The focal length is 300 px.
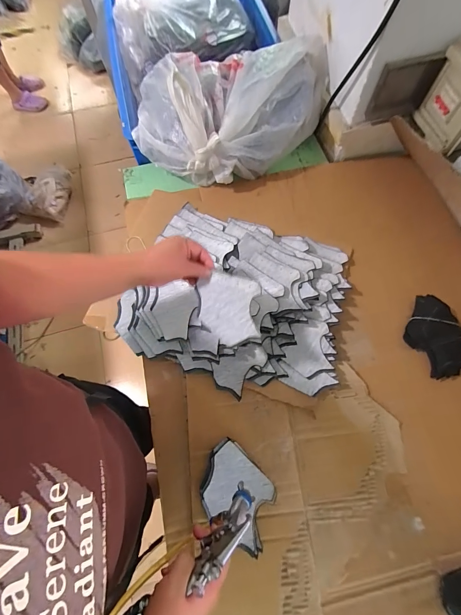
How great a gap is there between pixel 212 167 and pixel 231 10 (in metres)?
0.606

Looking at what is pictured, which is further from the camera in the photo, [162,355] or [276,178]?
[276,178]

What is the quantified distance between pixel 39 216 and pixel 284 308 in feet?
5.308

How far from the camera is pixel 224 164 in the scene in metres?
0.667

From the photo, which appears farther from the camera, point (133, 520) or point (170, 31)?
point (170, 31)

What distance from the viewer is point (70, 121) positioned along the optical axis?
77.26 inches

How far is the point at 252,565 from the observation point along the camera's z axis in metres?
0.454

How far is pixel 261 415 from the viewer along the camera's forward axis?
534 mm

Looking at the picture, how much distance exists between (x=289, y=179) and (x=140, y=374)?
1.046 meters

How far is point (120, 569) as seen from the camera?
0.379m

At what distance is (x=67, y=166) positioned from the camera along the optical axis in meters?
1.740

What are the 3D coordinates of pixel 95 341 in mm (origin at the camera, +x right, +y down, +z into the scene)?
(-610, 153, 1363)

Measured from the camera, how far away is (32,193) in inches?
61.36

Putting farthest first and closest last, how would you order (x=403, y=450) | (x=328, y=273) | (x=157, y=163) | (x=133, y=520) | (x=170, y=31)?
(x=170, y=31) → (x=157, y=163) → (x=328, y=273) → (x=403, y=450) → (x=133, y=520)

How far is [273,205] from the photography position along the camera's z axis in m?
0.711

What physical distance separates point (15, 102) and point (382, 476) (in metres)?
2.687

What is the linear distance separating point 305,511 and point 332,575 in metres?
0.088

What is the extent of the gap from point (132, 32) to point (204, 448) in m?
1.144

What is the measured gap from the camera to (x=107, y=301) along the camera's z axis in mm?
614

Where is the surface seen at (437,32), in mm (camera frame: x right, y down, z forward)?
(386, -513, 563)

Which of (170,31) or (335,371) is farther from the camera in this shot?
(170,31)

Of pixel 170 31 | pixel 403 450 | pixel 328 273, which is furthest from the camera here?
pixel 170 31

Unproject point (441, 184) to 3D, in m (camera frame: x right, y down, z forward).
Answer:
(0.440, -0.255, 0.627)
